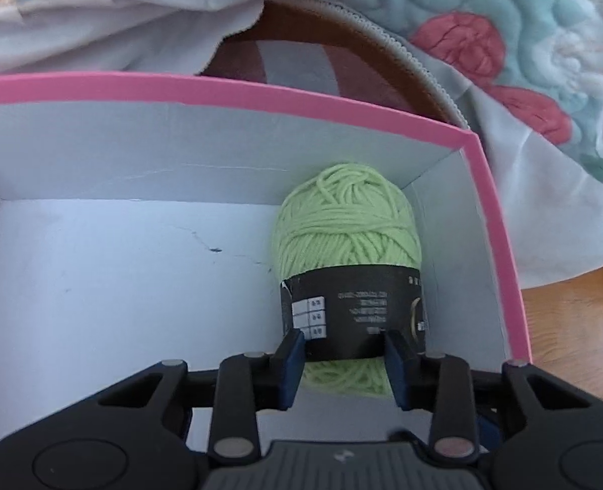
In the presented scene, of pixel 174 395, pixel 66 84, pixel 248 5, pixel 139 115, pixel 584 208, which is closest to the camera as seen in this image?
pixel 174 395

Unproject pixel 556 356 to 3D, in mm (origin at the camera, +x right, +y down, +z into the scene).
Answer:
(268, 119, 319)

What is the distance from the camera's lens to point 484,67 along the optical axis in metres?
0.150

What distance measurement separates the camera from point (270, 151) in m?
0.176

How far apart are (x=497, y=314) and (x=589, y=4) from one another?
147mm

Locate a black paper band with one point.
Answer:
(350,310)

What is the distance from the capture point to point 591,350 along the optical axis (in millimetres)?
346

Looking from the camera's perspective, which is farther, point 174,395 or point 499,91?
point 499,91

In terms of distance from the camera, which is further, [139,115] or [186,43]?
[186,43]

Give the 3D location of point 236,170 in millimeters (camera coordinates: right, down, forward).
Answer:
(-34, -38, 189)

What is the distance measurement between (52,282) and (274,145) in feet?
0.485

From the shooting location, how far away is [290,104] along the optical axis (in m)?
0.148

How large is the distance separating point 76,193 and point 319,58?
164 millimetres

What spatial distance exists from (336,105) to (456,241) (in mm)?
93

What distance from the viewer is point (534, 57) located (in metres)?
0.129

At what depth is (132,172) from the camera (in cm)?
18.1

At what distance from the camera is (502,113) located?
0.559ft

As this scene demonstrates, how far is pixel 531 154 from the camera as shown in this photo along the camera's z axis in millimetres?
183
